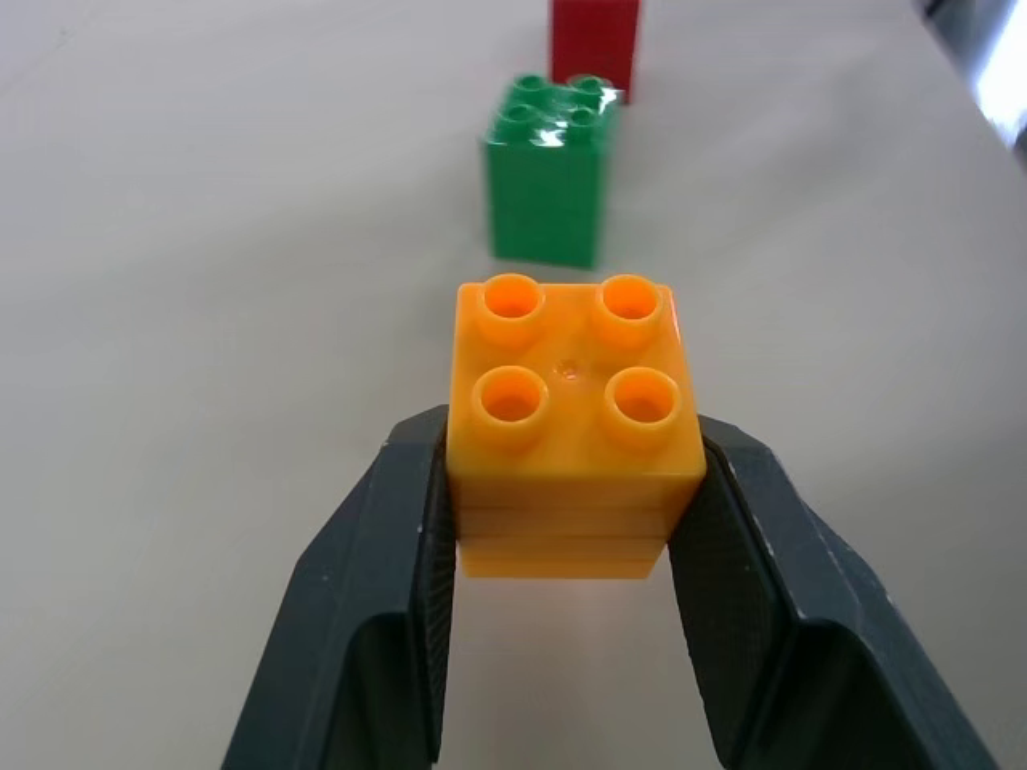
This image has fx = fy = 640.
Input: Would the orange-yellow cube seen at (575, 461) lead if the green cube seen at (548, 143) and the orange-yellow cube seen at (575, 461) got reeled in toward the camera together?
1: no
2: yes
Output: 2
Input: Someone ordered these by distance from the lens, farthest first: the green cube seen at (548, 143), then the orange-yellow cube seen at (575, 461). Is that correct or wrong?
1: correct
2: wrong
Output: 1
